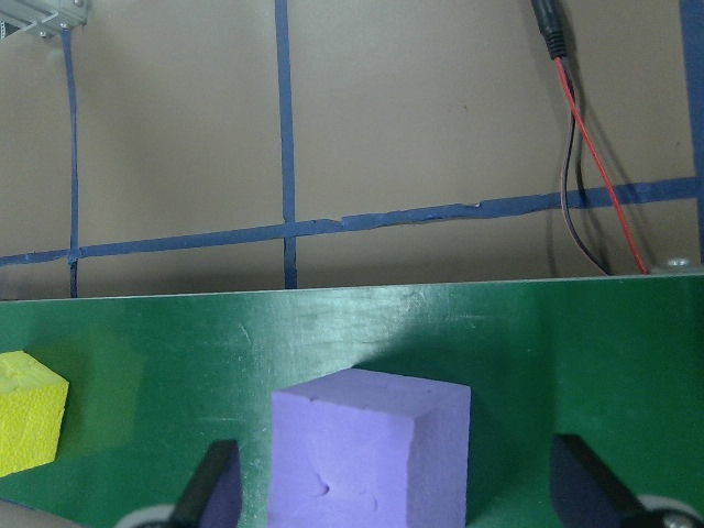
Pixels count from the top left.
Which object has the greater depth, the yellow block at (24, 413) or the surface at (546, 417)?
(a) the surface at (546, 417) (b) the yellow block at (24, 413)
b
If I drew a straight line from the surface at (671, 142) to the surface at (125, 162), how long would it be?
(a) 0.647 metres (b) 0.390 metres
b
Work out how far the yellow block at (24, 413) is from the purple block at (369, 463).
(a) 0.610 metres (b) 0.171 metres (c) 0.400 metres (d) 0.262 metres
d
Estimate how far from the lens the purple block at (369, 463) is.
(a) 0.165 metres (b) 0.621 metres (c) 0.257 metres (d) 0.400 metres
a
